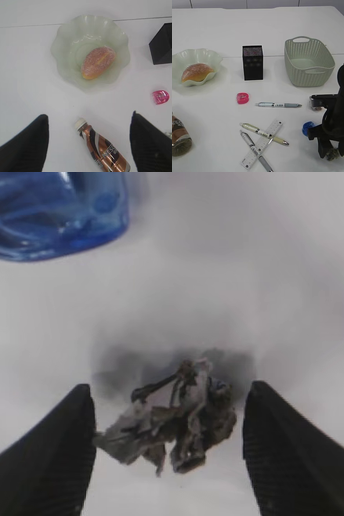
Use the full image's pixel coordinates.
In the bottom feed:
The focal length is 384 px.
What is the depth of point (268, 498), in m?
0.097
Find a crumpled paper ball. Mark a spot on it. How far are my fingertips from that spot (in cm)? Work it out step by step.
Where the fingertips would meet: pixel (167, 394), depth ~ 12.1 cm
Crumpled paper ball: pixel (169, 430), depth ~ 10.8 cm
Forward = object depth - fingertip depth = 10.8 - 12.1 = -1.3 cm
Right of the fingertips ~ 0.1 cm
Down from the fingertips ~ 0.7 cm
Distance = sqrt(forward**2 + right**2 + down**2) = sqrt((-1.3)**2 + 0.1**2 + 0.7**2) = 1.5 cm
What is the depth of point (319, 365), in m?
0.119
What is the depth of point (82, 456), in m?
0.102
